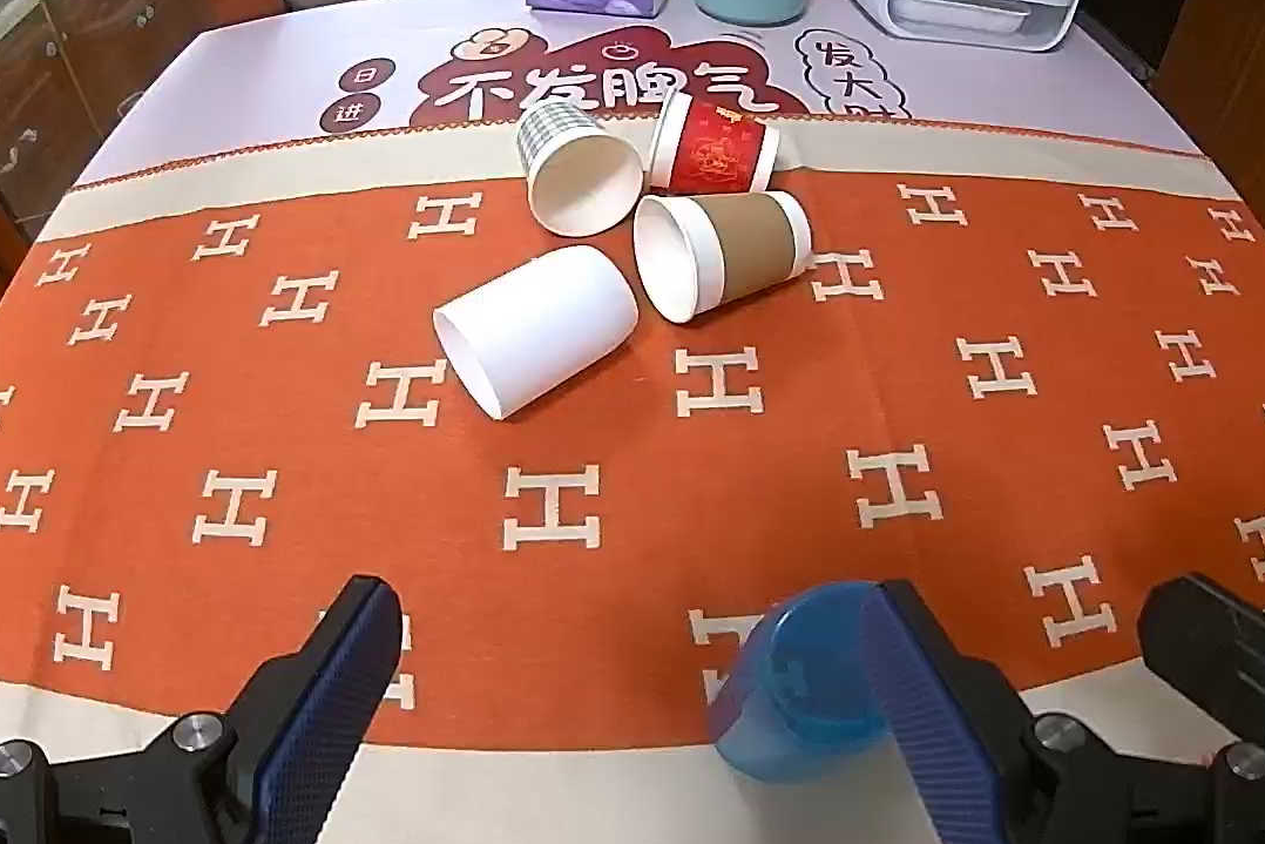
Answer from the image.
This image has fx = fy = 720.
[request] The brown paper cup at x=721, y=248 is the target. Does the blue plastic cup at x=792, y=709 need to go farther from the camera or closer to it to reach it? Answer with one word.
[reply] Farther
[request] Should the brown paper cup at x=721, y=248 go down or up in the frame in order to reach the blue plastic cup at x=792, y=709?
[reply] Down
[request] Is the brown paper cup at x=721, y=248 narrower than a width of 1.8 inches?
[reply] No
